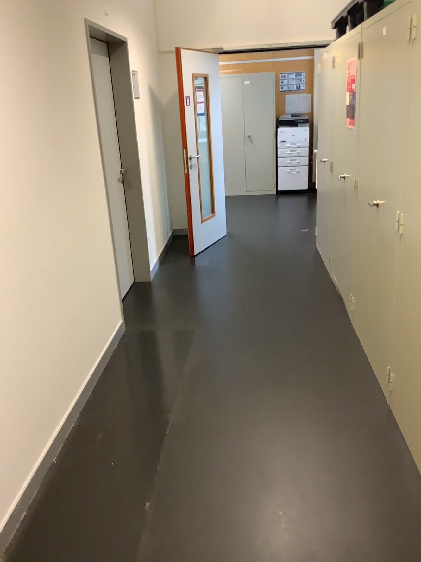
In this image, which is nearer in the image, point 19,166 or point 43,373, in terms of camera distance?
point 19,166

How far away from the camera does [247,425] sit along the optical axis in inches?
98.4

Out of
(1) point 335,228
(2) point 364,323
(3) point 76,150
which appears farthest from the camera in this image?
(1) point 335,228

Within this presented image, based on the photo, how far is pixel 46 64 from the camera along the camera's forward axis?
2.35 m

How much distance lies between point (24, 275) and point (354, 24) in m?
2.79

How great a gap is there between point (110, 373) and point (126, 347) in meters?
0.33

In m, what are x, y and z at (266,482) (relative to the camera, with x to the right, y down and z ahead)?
(0.23, 0.84, 2.12)

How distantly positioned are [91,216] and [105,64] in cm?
156

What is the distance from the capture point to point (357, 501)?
1.99 m

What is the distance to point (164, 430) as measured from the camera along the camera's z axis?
2.51m

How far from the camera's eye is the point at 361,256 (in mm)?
3078

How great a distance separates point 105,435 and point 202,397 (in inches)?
22.1

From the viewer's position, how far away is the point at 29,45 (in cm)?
217

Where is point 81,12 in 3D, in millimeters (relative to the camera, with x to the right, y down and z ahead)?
(-739, -1540, 2868)

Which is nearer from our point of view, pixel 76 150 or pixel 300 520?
pixel 300 520

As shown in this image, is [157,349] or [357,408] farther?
[157,349]

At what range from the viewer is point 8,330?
1.95 metres

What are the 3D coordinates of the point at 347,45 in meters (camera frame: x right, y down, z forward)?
(0.91, -1.56, 3.31)

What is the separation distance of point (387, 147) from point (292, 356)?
1.37 meters

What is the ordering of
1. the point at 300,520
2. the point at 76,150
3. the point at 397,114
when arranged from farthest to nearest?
the point at 76,150, the point at 397,114, the point at 300,520

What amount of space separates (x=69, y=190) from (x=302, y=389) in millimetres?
1650

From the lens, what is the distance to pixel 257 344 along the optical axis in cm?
330

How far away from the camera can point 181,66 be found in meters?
4.81
